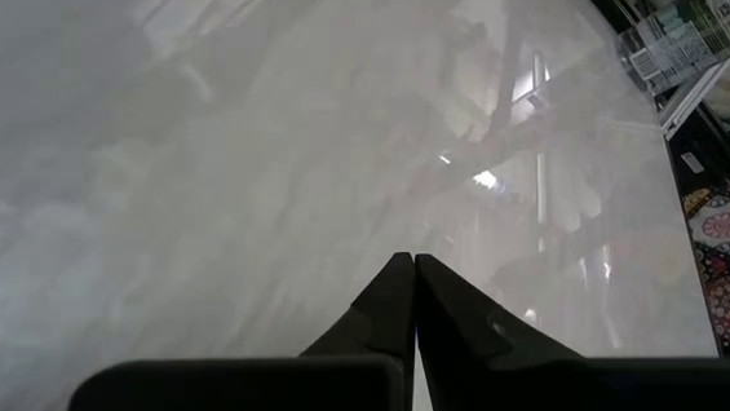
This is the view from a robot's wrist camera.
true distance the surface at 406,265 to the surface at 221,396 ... 6.4 cm
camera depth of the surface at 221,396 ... 3.6 cm
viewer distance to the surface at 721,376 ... 3.4 cm
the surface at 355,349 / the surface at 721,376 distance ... 4.1 cm
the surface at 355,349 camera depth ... 6.1 cm
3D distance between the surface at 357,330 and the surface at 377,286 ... 1.9 cm
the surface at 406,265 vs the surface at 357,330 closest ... The surface at 357,330
